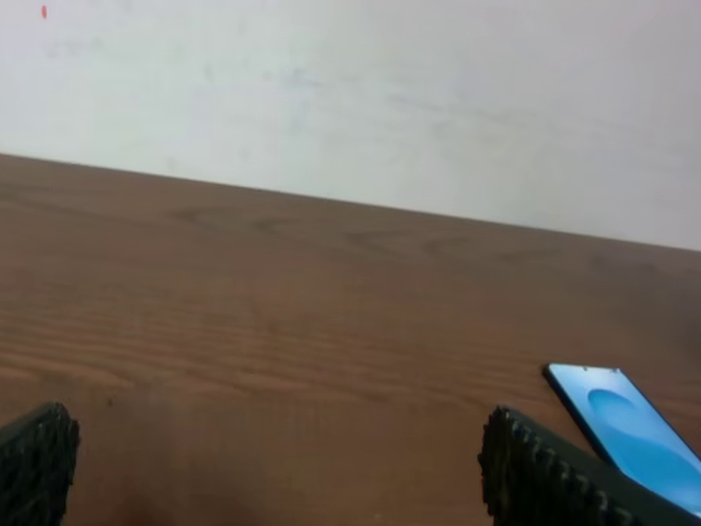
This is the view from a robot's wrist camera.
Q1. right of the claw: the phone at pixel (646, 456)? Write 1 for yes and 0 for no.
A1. 1

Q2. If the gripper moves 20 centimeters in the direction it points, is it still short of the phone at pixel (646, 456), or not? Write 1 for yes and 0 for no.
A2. 0

